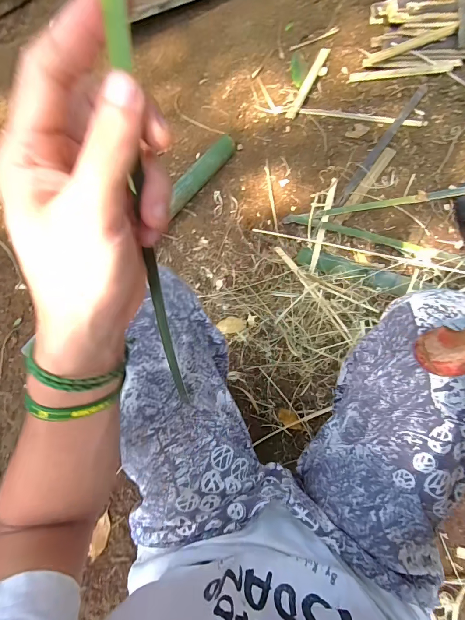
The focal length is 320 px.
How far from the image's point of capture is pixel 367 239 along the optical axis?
81.9cm

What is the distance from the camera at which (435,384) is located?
32.7 cm

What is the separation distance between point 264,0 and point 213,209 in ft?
2.608

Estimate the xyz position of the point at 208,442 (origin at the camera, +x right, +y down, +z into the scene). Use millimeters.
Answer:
(-30, 162, 397)

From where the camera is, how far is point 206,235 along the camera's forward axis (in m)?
0.868

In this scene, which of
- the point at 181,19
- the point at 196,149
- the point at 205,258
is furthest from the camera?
the point at 181,19

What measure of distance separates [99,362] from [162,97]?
109.8cm

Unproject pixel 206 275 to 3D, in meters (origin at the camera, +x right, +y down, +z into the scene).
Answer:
(-0.067, -0.090, 0.837)

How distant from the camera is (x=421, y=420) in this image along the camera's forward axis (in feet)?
1.100

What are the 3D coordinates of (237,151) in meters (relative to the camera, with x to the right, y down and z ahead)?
(0.016, -0.452, 0.921)

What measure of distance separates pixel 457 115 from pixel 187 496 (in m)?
1.102

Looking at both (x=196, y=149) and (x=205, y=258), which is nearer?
(x=205, y=258)

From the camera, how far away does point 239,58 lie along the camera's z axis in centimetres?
102.2

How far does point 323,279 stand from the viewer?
0.792m

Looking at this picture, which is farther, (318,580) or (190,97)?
(190,97)

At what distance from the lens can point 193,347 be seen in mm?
378

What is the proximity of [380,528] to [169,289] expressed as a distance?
14.16 inches

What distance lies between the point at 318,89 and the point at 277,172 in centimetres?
29.9

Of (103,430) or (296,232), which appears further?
(296,232)

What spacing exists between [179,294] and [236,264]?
0.491m

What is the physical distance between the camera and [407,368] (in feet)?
1.115

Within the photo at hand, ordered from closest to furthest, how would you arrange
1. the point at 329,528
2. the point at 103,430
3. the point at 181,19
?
the point at 103,430 → the point at 329,528 → the point at 181,19

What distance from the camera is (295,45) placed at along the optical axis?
995 mm
